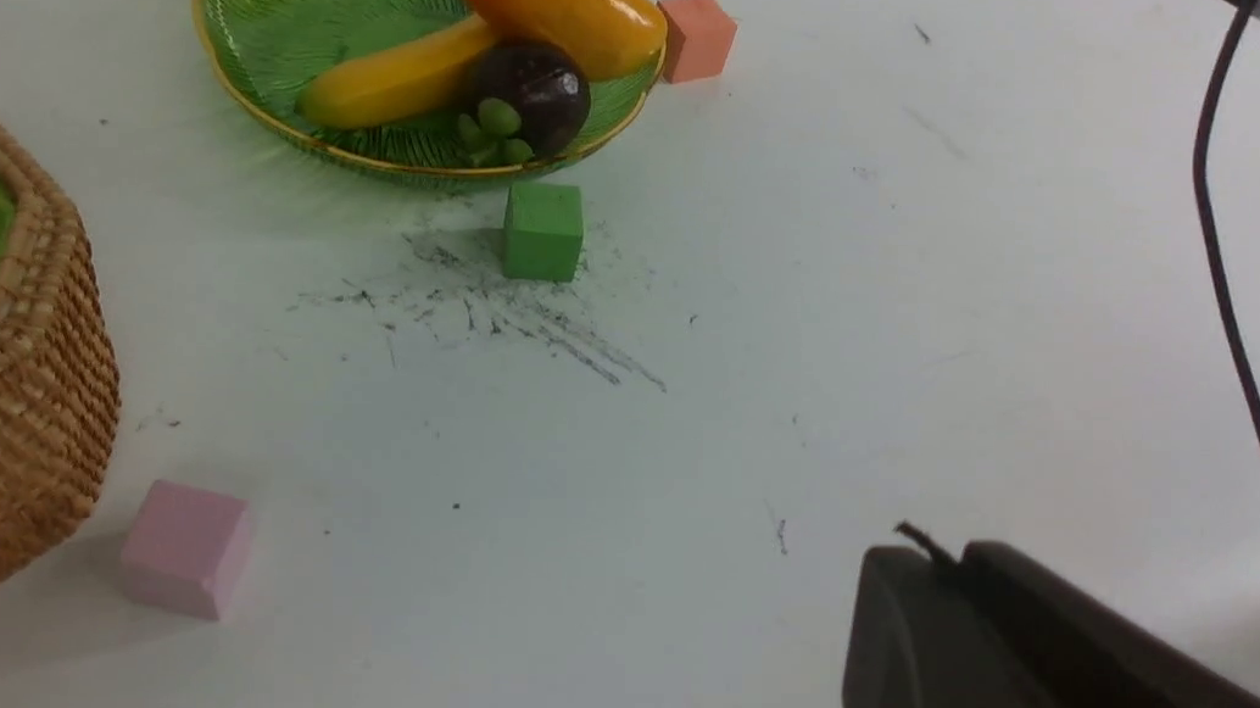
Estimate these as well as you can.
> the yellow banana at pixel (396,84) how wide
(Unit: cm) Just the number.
3.4
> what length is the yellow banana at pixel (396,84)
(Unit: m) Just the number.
0.095
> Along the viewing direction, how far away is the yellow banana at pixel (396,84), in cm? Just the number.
53.8
